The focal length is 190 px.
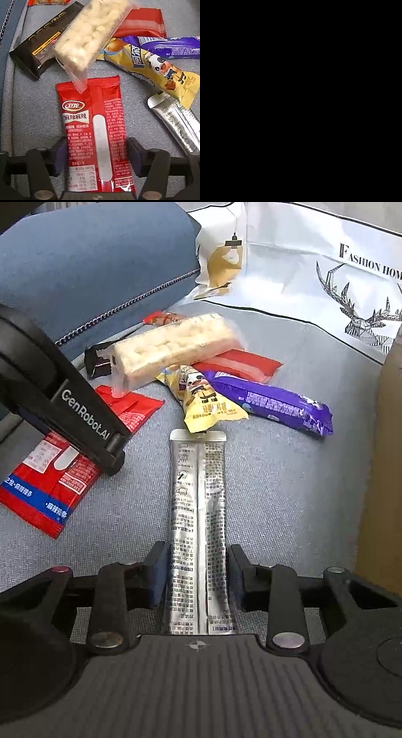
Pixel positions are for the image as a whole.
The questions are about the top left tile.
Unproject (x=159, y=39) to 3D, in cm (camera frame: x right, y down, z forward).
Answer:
(6.6, -6.7, 19.0)

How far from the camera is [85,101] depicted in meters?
0.170

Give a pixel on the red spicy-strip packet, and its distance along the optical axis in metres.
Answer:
[97,137], 0.150 metres

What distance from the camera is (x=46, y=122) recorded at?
17.7cm

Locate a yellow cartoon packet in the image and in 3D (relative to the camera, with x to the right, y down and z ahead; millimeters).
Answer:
(156, 70), at (50, -26, 155)

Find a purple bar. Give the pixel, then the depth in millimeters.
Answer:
[174,48], 187 millimeters

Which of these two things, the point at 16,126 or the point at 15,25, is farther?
the point at 15,25

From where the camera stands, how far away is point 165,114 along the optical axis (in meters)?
0.171

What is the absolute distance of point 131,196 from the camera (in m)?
0.061

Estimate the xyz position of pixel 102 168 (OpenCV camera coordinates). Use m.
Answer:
(0.002, 0.055, 0.140)

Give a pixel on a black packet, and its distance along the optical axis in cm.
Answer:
(45, 35), 19.4 cm

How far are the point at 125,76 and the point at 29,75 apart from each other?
0.105 m

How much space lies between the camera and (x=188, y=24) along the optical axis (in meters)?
0.229

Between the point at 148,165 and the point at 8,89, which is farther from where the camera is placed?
the point at 8,89

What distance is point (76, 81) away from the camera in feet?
0.566

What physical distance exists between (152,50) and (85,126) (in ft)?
0.348

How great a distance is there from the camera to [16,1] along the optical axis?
0.679ft

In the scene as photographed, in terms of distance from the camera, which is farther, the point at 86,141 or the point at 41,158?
the point at 86,141

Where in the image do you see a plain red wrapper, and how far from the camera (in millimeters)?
(144, 23), 208 millimeters

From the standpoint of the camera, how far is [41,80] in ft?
0.636

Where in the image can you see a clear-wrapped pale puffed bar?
(92, 30)

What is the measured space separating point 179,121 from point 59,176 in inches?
4.82

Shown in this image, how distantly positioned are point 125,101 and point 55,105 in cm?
7.1
